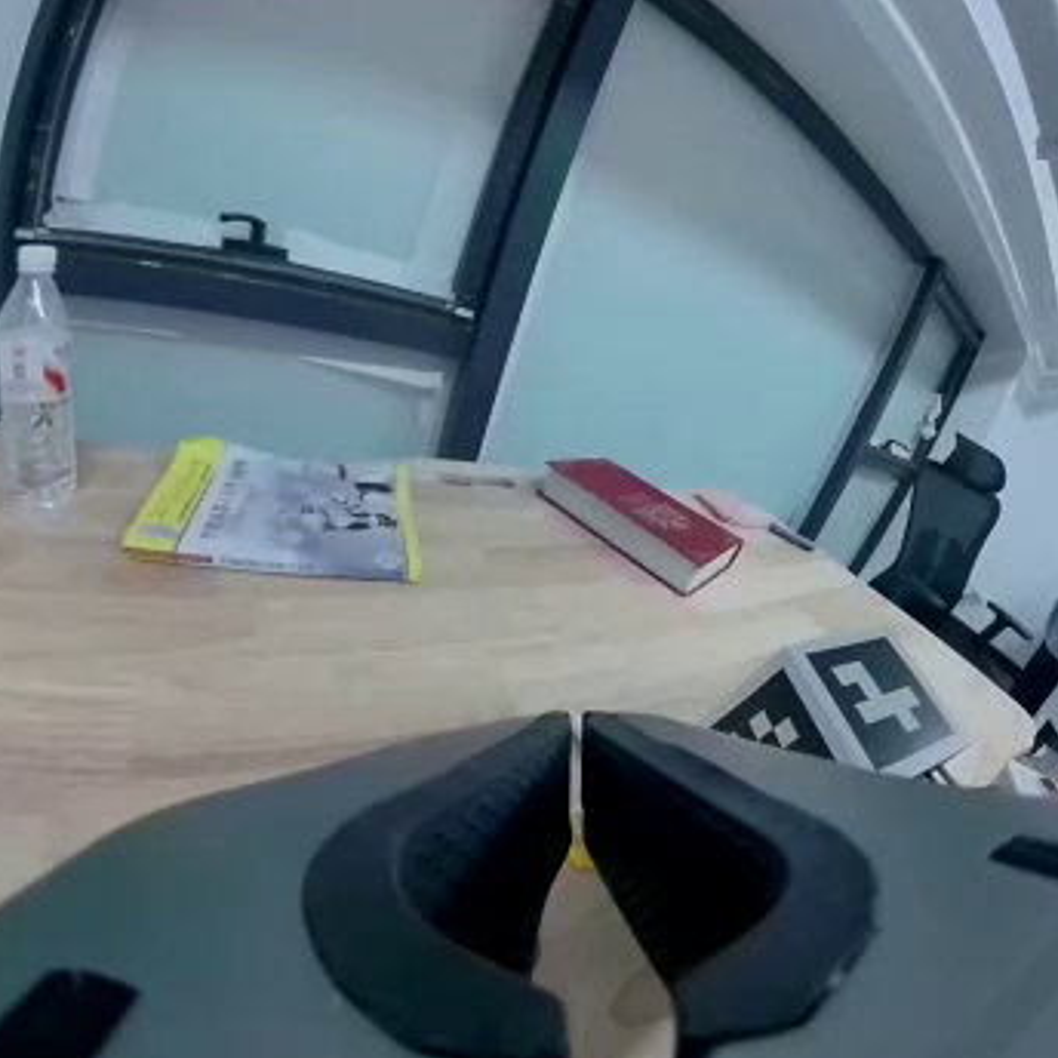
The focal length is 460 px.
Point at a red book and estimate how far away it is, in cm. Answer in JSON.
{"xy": [675, 539], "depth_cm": 59.1}
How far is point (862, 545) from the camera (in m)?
2.644
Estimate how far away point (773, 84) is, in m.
0.935
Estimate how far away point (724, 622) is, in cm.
54.1
